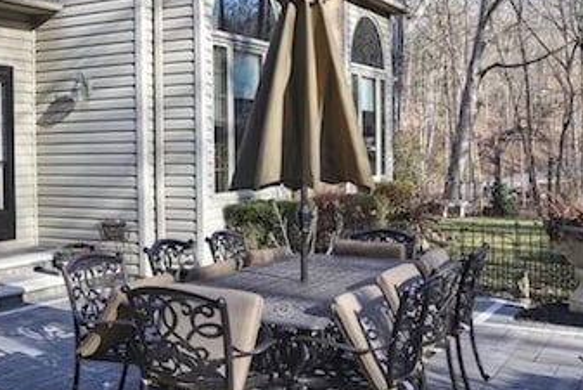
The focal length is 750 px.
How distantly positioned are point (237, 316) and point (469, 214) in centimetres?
1613

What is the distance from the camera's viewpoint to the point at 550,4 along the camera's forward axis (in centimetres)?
2386

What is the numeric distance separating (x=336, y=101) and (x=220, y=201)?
467 cm

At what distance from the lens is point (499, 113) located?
1331 inches

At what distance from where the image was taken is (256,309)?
11.4ft

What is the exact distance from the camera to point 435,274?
380 cm

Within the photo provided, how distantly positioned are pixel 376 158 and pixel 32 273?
7.12 metres

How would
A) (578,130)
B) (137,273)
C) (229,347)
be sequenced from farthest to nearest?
(578,130) > (137,273) > (229,347)

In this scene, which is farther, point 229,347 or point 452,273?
point 452,273

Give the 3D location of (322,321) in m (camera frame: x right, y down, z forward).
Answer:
(0.14, 0.60, 3.63)

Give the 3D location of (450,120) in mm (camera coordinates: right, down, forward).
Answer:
(6039, -2859, 29243)

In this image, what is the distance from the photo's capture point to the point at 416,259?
17.0 feet

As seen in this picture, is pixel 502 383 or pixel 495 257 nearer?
pixel 502 383

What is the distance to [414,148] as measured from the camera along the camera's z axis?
1668 centimetres

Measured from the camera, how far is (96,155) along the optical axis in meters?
8.80

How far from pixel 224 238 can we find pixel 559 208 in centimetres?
414

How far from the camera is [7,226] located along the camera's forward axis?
347 inches

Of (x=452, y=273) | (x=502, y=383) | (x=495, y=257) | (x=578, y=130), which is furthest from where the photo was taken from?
(x=578, y=130)

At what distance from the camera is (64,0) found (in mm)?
8870

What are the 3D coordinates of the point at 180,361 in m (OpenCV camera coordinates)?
(-0.52, 0.77, 3.50)

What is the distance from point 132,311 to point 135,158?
5224 mm

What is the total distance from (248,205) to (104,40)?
2586 mm

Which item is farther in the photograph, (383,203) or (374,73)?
(374,73)
